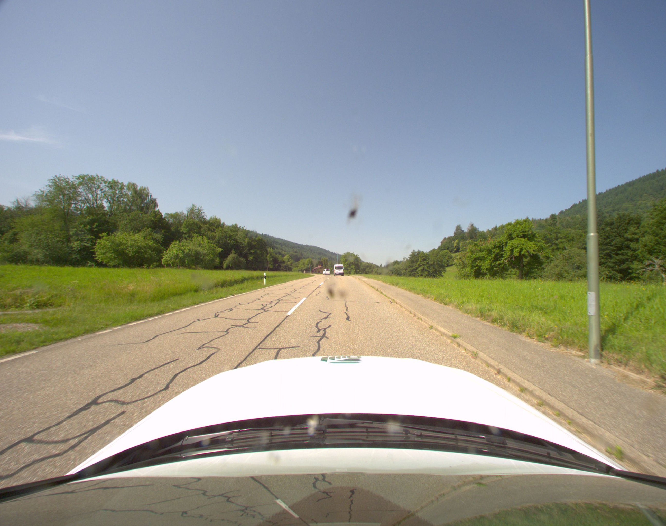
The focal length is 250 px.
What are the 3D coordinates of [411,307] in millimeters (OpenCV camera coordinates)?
(2388, 1472, 8037)

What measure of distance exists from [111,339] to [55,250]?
7803cm

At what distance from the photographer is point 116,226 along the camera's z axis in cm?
7022

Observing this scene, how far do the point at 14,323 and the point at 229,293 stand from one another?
7.29 m

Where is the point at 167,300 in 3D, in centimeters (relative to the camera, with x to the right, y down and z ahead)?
(-698, 157, 1022)

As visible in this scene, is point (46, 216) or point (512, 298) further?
point (46, 216)

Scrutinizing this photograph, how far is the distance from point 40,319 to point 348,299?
924 cm

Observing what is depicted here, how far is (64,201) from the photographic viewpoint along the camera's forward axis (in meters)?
61.2

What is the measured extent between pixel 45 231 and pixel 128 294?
77547mm

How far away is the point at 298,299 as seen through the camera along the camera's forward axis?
10980 mm

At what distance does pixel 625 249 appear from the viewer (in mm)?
46994

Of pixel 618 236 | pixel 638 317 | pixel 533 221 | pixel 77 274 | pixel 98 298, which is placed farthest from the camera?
pixel 618 236

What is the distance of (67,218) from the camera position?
61.0 meters

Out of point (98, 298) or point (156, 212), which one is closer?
point (98, 298)

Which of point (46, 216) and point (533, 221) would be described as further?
point (46, 216)

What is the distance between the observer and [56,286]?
10.2 m

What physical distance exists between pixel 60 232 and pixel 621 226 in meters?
124

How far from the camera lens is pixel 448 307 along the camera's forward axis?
26.3 feet

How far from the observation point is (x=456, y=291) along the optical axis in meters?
9.95

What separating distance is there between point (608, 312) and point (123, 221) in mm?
84376

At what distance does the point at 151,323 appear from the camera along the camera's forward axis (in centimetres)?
654

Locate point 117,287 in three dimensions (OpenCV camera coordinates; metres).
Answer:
(-9.13, 1.05, 10.34)

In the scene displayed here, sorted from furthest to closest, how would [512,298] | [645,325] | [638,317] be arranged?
[512,298] > [638,317] > [645,325]
